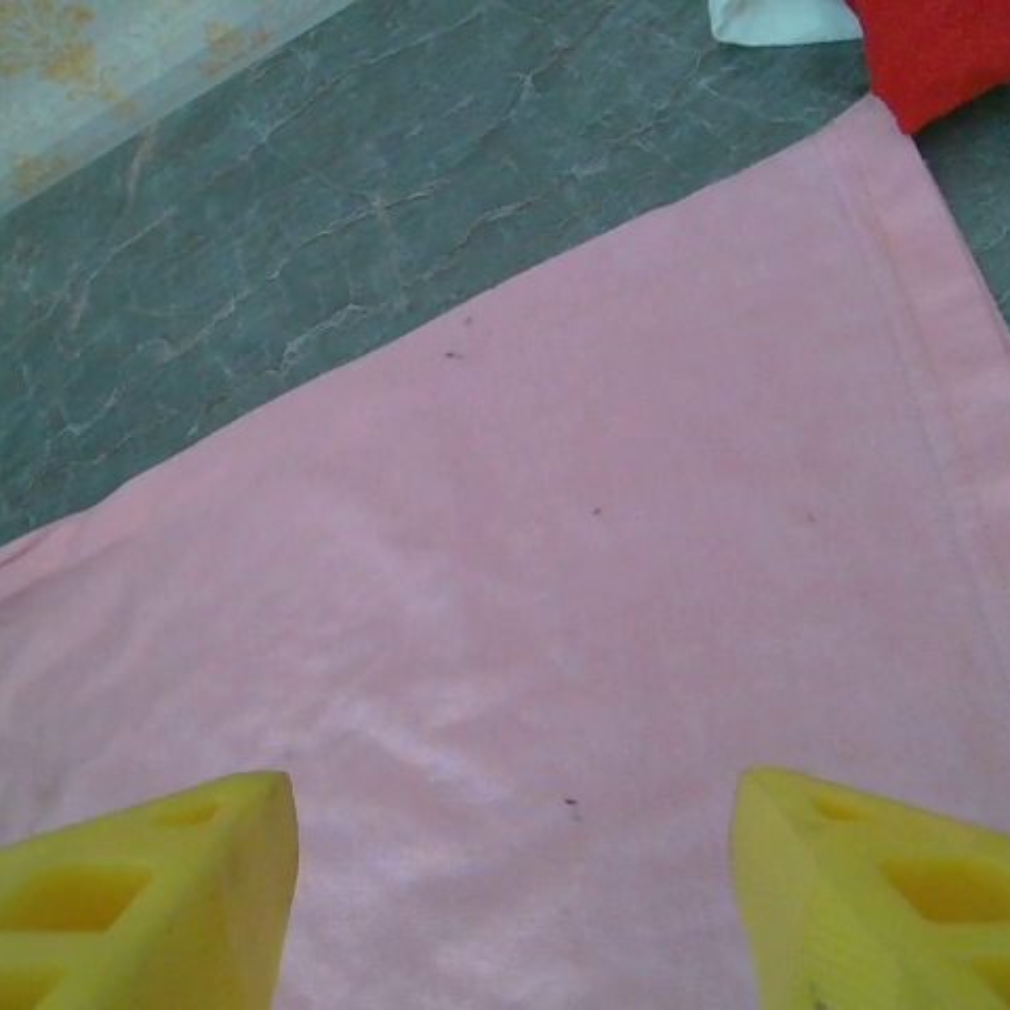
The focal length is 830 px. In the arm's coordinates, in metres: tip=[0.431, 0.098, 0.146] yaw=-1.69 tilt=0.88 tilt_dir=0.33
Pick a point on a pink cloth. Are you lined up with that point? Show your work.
Pink cloth: pixel (718, 499)
Where the gripper would land if lowered straight down: (751, 782)
Error right in the picture ≈ -0.001 m
Error up in the picture ≈ 0.071 m
Picture right, in the arm's axes = (cos(yaw), sin(yaw)) = (cos(-1.69), sin(-1.69)) = (-0.119, -0.993)
Picture up, in the arm's axes = (-sin(yaw), cos(yaw)) = (0.993, -0.119)
Move = error right × picture right + error up × picture up = -0.001 × (-0.119, -0.993) + 0.071 × (0.993, -0.119) = (0.071, -0.007) m
New position = tip + move = (0.431, 0.098) + (0.071, -0.007) = (0.502, 0.091) m
Length of the move = √(0.071² + (-0.007)²) = 0.071 m
Lined up (within 0.02 m)? 0.071 ≥ 0.02, so no
